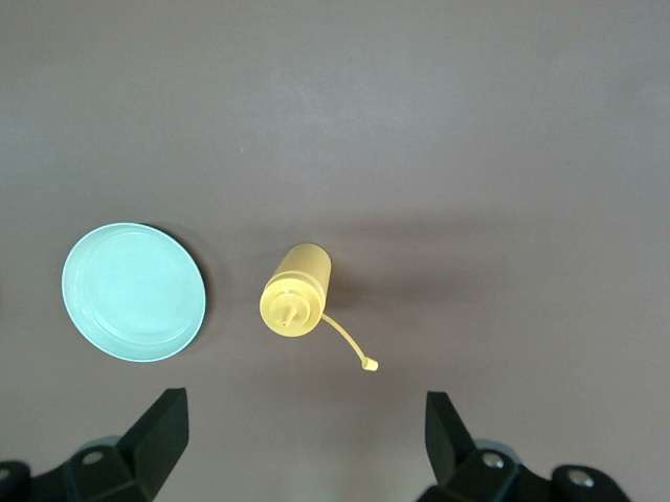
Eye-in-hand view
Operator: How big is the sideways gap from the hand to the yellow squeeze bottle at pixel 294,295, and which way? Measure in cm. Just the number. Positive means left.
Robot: +2.8
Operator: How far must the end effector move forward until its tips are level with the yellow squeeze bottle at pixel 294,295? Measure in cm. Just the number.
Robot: 22.3
